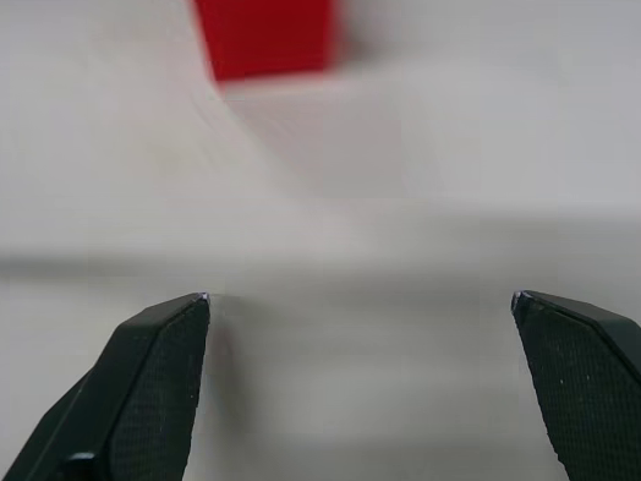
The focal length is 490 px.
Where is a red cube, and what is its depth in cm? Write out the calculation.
Pixel: (264, 12)
Opposite edges: (201, 22), (334, 22)
Size in pixels = 334 − 201 = 133 px
Actual size ≈ 2.9 cm
Distance from the camera = focal length × actual size ÷ size in pixels = 490 × 2.9 ÷ 133 = 10.7 cm
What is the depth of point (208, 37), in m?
0.104
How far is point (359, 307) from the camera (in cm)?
10.4
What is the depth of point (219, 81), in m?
0.119
